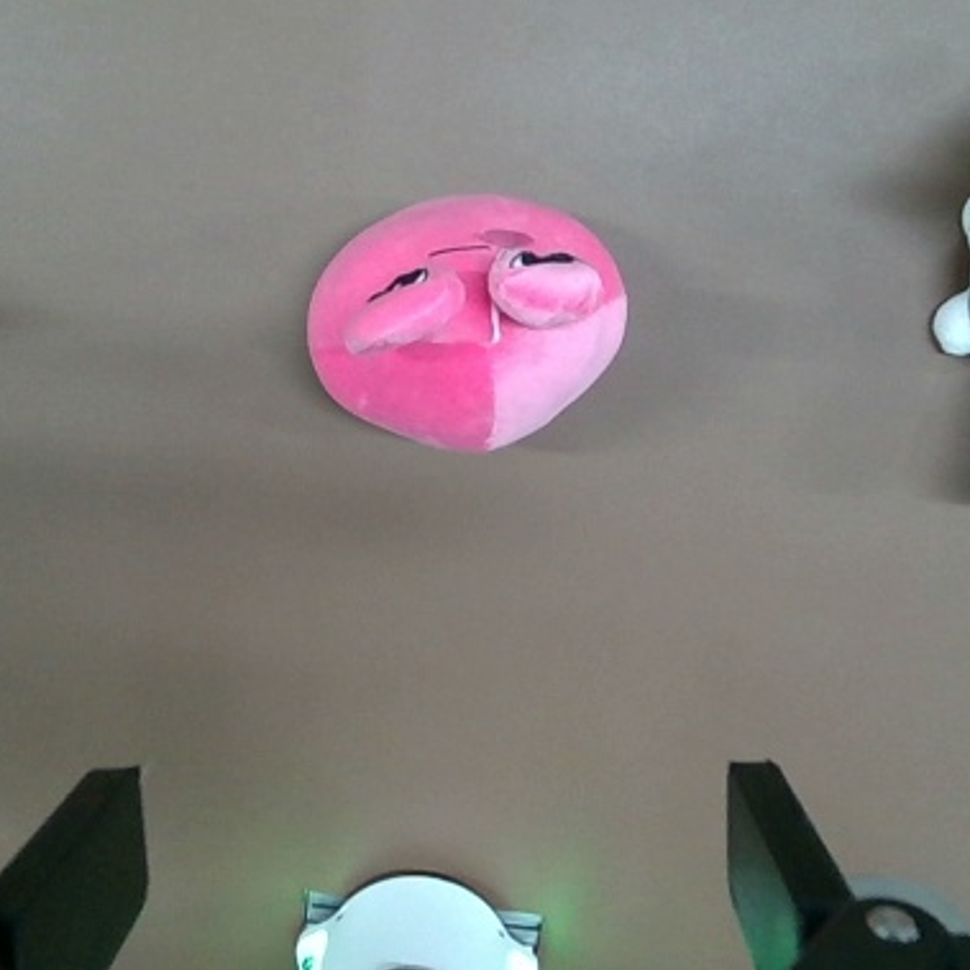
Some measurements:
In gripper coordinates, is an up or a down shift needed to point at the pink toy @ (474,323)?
Up.
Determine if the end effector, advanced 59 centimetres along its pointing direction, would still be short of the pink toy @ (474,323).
No.
